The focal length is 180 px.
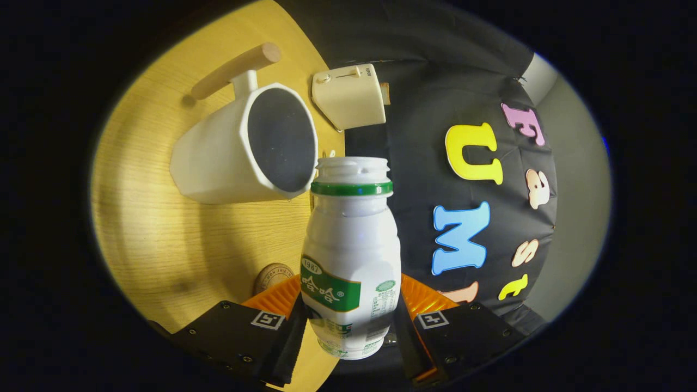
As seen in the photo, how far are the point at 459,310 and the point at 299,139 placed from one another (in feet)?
0.653

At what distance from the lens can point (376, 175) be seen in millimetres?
85

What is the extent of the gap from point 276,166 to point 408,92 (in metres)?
0.983

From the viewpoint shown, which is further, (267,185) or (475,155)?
(475,155)

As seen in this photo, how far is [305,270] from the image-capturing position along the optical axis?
0.089 metres

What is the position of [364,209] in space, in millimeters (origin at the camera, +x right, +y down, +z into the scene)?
(5, 3, 81)

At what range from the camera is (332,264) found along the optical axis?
77mm

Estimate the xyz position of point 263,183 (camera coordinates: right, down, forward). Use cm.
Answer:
(-5.2, -1.3, 9.4)

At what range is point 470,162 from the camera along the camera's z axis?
70.7cm

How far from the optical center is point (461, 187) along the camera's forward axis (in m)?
0.710

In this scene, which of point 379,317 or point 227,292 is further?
point 227,292

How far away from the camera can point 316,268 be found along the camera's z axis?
82 mm

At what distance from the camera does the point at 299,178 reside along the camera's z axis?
14.5 cm

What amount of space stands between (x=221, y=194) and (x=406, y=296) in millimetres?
158

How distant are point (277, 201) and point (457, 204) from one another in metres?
0.731

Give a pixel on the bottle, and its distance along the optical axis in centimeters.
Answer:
(352, 256), 7.7 centimeters

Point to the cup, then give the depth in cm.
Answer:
(240, 149), 7.6 cm

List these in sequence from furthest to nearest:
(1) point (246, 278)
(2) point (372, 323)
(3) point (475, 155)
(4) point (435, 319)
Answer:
(3) point (475, 155)
(1) point (246, 278)
(2) point (372, 323)
(4) point (435, 319)

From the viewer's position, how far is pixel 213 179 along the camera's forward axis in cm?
9.6
